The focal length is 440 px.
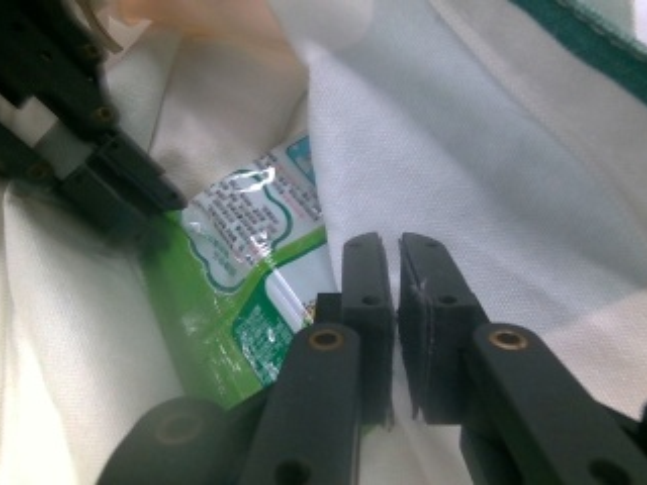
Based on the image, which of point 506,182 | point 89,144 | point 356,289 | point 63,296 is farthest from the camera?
point 89,144

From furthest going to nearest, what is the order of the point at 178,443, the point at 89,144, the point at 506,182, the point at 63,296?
1. the point at 89,144
2. the point at 63,296
3. the point at 506,182
4. the point at 178,443

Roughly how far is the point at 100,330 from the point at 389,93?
4.04 inches

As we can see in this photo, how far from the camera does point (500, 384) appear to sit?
0.055m

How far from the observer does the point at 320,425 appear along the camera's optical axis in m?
0.051

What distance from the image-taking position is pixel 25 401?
15.1 cm

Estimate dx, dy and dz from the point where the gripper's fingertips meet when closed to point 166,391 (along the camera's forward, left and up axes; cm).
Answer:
(0.3, 5.6, -3.2)

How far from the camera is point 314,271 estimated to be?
0.133 metres

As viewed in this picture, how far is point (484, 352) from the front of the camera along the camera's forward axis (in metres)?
0.061

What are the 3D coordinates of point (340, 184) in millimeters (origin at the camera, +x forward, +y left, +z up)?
(118, -5, 16)

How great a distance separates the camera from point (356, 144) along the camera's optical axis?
0.117 m

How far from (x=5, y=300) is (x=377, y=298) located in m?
0.157

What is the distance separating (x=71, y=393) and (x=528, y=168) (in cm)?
12.4

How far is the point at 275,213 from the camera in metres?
0.149

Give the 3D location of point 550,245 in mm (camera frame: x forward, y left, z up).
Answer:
(97, -52, -1)

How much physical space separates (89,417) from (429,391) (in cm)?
8.0

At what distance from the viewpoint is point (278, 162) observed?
0.527 ft

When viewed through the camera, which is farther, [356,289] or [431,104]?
[431,104]

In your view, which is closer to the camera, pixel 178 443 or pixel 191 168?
pixel 178 443

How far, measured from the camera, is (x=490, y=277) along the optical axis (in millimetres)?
100

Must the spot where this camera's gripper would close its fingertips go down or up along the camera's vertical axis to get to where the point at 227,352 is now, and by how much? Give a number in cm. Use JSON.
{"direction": "down", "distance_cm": 2.8}

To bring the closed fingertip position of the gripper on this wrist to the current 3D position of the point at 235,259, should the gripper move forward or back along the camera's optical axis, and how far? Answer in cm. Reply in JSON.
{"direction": "forward", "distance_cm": 3.2}

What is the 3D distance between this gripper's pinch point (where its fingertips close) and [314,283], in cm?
2.7

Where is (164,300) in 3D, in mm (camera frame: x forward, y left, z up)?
(153, 54, -20)

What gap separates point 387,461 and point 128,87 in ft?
0.524
